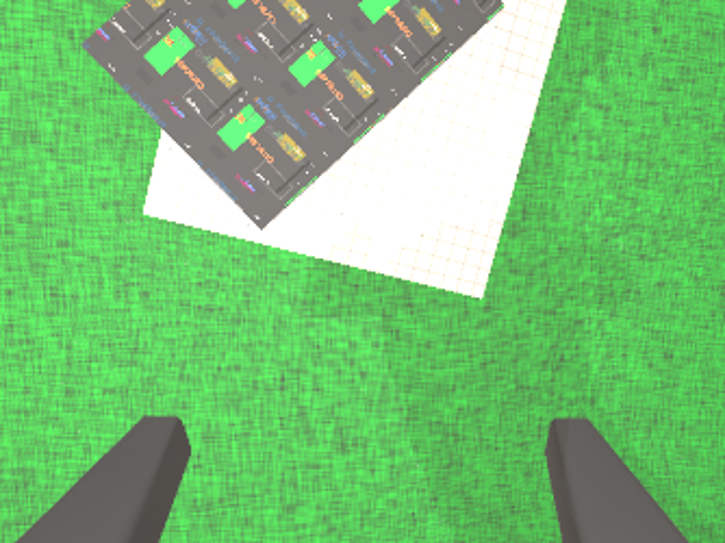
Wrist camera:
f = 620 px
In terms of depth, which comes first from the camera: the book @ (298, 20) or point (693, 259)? The book @ (298, 20)
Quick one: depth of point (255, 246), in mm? 385 mm
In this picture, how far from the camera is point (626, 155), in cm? 40.0 cm
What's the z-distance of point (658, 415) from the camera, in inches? 16.8 in
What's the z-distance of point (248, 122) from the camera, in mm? 360 mm
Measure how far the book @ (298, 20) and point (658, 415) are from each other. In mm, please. 355 mm
